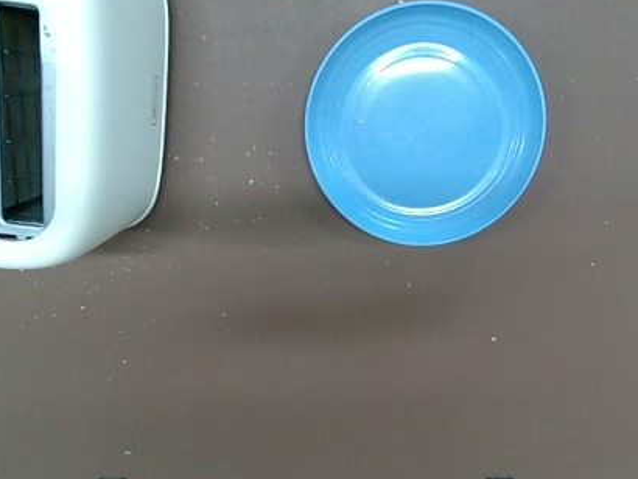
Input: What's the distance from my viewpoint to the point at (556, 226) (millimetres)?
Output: I'd say 539mm.
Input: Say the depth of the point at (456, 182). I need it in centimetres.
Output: Estimated at 52.1cm.
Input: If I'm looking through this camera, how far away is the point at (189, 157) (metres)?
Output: Estimated at 0.531m.
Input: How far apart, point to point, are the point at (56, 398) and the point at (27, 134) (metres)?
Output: Somewhere around 0.304m.
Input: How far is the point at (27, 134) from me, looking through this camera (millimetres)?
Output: It's roughly 397mm from the lens.
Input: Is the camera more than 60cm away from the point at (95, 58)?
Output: no
